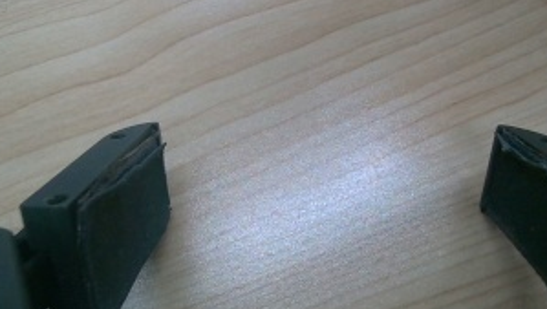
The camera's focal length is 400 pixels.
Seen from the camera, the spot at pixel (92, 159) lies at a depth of 83 millimeters.
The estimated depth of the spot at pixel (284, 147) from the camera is 133 millimeters.
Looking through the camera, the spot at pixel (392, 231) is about 120 millimeters away.
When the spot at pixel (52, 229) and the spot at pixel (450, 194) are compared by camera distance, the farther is the spot at pixel (450, 194).
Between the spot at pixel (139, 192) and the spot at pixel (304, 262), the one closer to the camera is the spot at pixel (139, 192).
